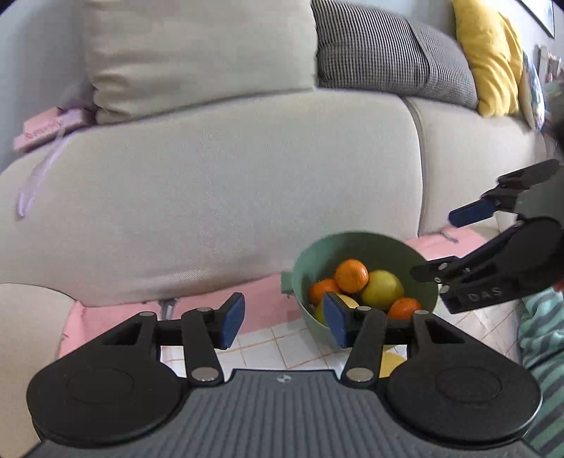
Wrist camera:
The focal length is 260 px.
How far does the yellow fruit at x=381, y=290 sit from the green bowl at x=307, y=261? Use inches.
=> 4.5
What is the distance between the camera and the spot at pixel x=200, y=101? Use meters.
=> 0.382
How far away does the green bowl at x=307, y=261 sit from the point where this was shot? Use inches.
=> 14.8
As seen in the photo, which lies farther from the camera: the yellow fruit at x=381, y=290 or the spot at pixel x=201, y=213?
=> spot at pixel x=201, y=213
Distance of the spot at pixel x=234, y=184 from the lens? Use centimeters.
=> 40.1
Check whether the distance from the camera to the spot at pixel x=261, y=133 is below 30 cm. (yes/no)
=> no
